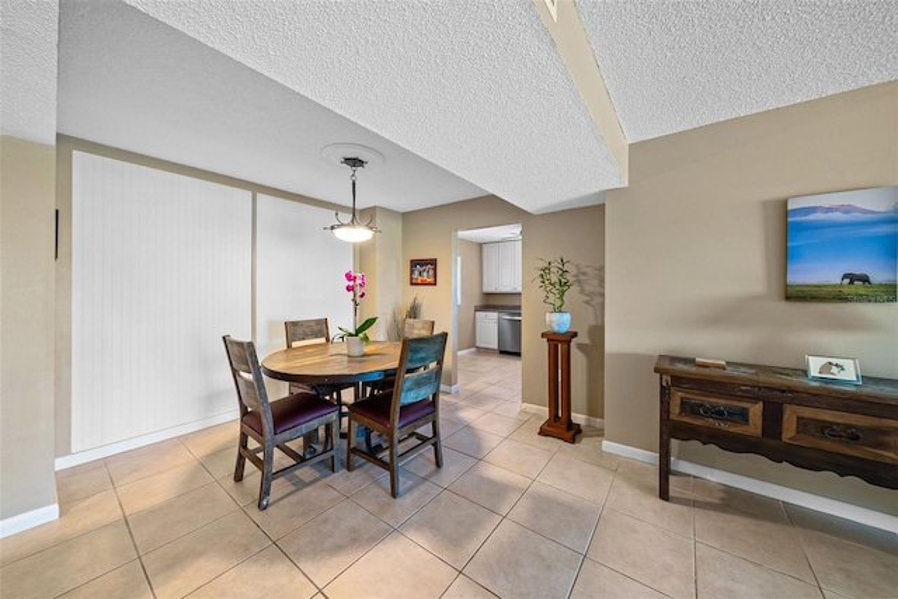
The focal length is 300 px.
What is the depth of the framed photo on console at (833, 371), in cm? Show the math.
Edges: (806, 367), (860, 371)
True span: about 27.4 cm
Span in the image = sqrt((860 - 806)^2 + (371 - 367)^2) = 54 px
Distance = focal length * true span / span in the image = 300 * 27.4 / 54 = 152.2 cm
